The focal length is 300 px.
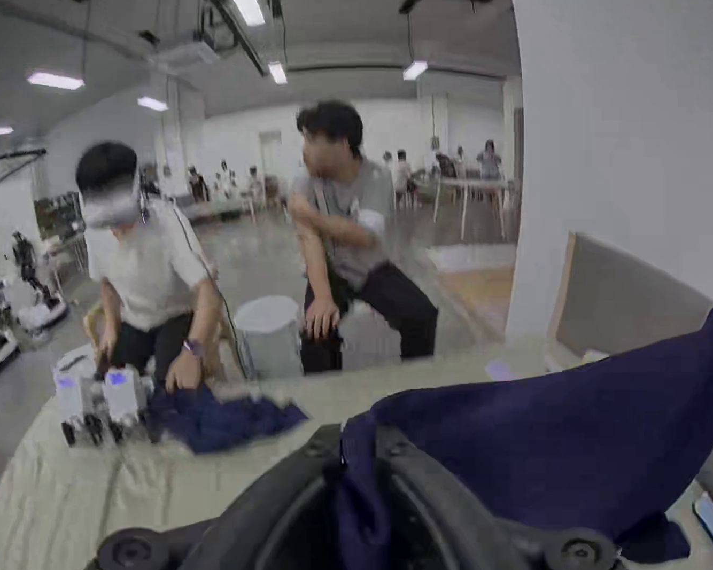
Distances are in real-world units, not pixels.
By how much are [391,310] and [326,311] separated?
0.846ft

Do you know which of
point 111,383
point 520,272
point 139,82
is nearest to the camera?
point 111,383

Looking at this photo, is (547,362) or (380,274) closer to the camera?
(547,362)

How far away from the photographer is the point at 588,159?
79.3 cm

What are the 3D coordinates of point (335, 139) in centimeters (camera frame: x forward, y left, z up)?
(94.8, 6.8, 48.8)

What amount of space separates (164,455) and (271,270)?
3.147 meters

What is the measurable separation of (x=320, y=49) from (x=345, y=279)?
7662 mm

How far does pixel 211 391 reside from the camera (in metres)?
0.822

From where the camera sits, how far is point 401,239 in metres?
4.238

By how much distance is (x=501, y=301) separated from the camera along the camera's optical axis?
88.17 inches

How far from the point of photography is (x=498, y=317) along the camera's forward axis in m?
2.029

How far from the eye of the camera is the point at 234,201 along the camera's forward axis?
7171mm

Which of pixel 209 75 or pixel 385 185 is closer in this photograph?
pixel 385 185

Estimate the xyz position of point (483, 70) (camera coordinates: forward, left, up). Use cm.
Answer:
(619.2, -324.0, 561.2)

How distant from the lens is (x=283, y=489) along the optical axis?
0.068 meters

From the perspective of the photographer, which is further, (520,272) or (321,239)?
(520,272)

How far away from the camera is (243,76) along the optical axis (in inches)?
239.36

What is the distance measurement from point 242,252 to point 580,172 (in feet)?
14.312

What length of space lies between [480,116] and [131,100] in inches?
358.90

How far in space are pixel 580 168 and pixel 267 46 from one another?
799.5cm

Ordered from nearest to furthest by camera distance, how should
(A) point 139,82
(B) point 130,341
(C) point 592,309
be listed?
(C) point 592,309 < (B) point 130,341 < (A) point 139,82

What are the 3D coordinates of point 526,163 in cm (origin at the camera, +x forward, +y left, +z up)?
(115.4, -75.1, 55.0)

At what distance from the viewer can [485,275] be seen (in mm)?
2736
